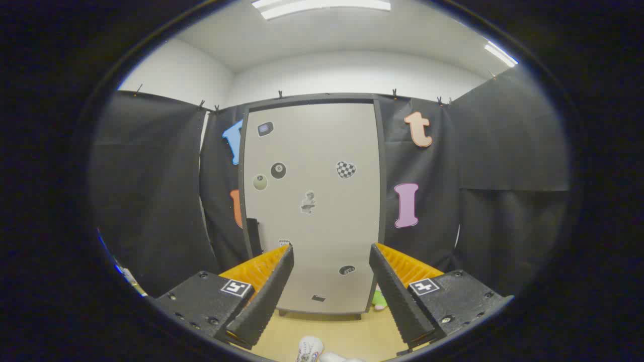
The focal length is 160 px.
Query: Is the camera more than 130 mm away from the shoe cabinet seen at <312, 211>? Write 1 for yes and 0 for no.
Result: 1
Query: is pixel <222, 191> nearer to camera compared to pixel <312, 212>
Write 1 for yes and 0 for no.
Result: 0
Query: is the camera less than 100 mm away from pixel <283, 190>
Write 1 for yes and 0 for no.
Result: 0
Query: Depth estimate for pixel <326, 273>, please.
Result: The camera is 272 mm from pixel <326, 273>.
